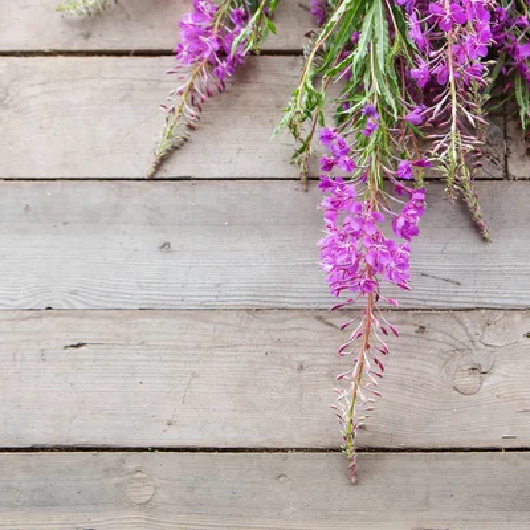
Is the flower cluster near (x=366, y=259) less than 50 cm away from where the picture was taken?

No.

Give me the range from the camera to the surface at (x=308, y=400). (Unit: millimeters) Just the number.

1041

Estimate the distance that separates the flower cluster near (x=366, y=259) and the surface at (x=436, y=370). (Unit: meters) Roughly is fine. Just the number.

0.17

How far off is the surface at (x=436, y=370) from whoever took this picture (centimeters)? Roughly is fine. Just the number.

105

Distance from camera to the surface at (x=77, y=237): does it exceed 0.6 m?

Yes.

